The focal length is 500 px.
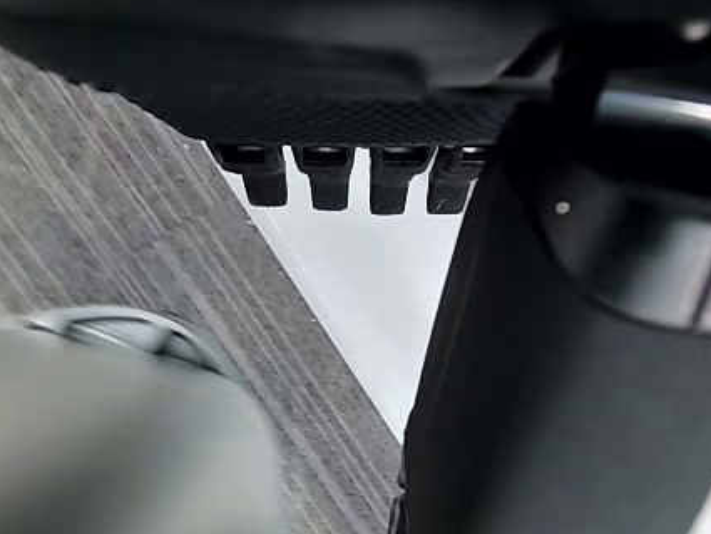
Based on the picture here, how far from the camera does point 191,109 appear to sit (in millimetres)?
69

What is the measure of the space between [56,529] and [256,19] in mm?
120

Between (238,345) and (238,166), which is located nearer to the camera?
(238,166)

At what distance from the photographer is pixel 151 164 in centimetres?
59.6

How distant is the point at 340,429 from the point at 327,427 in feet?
0.059

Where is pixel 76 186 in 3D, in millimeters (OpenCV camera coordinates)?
(-310, -88, 571)

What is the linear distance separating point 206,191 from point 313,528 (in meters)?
0.434

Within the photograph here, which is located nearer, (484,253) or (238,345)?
(484,253)

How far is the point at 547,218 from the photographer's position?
41 millimetres

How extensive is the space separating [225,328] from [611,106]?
593 millimetres

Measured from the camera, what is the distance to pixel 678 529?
0.149 ft

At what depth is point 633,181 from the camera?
0.123 feet

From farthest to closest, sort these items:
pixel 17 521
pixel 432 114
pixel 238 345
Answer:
pixel 238 345 > pixel 17 521 > pixel 432 114

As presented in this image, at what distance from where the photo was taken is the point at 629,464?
4.1 cm

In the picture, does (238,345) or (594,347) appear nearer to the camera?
(594,347)

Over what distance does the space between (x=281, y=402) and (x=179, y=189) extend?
11.16 inches

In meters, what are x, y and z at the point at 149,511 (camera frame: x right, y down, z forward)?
(-0.064, 0.076, 0.153)

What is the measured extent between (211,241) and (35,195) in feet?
0.616

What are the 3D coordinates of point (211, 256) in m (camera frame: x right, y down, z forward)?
(-0.171, -0.011, 0.606)

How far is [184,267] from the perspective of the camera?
59.5 cm

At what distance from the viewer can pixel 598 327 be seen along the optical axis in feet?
0.128

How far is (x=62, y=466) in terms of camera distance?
0.137 meters

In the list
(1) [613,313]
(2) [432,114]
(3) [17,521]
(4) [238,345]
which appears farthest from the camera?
(4) [238,345]
